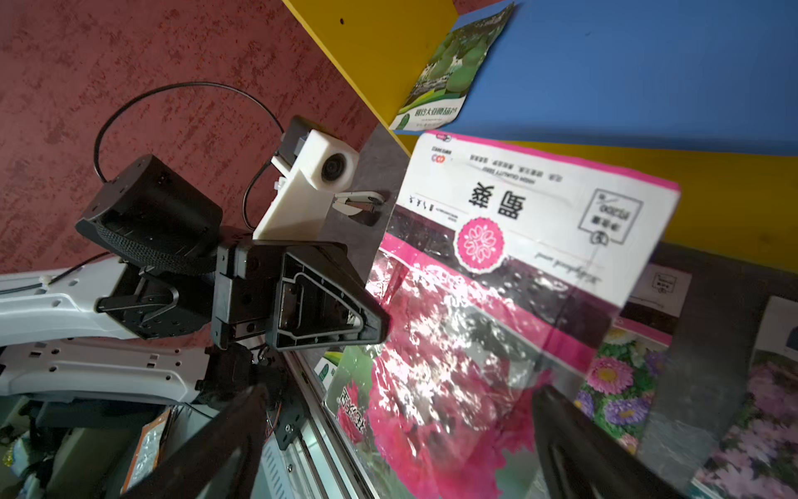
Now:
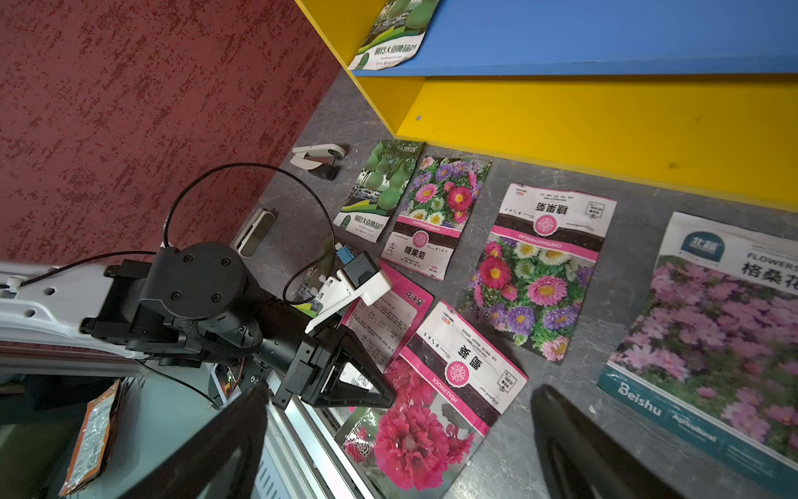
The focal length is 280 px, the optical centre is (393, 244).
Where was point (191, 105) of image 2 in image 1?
[248, 157]
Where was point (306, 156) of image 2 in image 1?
[347, 201]
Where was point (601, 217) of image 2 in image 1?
[672, 292]
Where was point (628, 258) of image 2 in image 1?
[711, 347]
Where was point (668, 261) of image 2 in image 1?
[770, 360]
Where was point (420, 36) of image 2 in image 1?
[461, 100]
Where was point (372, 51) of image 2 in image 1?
[412, 112]
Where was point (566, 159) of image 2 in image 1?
hidden
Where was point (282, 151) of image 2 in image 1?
hidden
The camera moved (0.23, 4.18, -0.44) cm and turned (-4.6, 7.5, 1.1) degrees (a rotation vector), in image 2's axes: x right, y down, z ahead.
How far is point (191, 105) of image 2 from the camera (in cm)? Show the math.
In image 1: (248, 157)
Lens distortion: small, but non-square pixels can throw off triangulation
Estimated depth ≈ 59.8 cm
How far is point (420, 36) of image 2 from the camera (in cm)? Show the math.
In image 1: (461, 100)
Lens distortion: small, but non-square pixels can throw off triangulation
Estimated depth ≈ 32.5 cm
